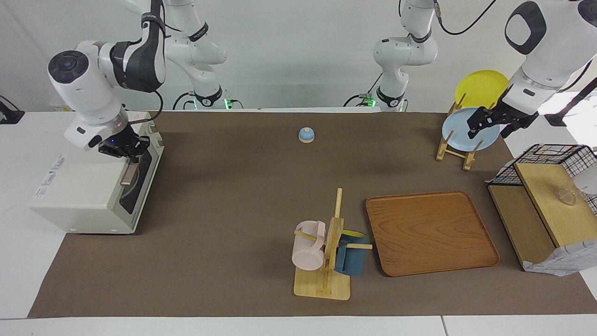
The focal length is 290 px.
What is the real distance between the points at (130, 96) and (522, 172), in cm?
213.6
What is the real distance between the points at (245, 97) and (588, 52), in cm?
171.1
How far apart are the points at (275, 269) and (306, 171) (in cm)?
36.9
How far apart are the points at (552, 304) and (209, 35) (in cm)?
139.0
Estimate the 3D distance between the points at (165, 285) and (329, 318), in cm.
47.2
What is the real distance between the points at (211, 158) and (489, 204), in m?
1.010
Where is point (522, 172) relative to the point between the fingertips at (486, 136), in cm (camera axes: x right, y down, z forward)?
18.9, 10.1, 11.5
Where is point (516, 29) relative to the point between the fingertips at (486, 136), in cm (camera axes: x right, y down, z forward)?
-6.2, -19.9, -18.9
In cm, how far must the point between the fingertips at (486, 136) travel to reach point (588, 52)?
29.8
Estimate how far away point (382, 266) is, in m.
0.859
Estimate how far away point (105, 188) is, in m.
0.772
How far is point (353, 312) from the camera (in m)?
0.787
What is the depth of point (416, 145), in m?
1.145
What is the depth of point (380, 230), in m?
0.922
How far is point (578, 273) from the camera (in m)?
0.862
